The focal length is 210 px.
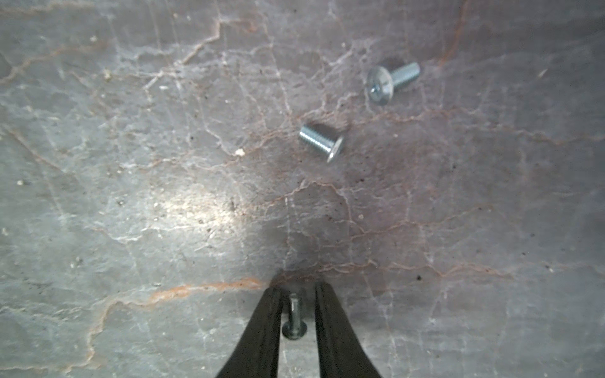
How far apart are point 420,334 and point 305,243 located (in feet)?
0.236

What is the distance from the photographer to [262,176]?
84mm

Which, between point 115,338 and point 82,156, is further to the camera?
point 115,338

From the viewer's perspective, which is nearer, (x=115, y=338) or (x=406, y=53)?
(x=406, y=53)

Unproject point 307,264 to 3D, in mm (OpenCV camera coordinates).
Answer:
(4, 34, 94)

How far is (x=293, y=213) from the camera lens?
0.088m

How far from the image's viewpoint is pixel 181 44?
2.89 inches

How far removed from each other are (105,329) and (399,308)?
0.471 ft

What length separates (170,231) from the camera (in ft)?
0.298

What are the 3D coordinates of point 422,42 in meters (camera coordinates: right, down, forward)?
(0.043, -0.045, 0.072)

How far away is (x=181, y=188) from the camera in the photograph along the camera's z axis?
86 millimetres

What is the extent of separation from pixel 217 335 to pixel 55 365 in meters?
0.091

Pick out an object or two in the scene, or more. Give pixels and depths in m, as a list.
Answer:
- worktop [163,131]: 0.081 m
- little screw [295,315]: 0.097 m

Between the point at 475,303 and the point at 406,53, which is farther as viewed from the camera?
the point at 475,303

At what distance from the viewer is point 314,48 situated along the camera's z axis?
7.3 centimetres

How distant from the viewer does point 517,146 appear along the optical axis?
8.0 centimetres

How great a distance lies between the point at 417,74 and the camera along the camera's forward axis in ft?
0.238
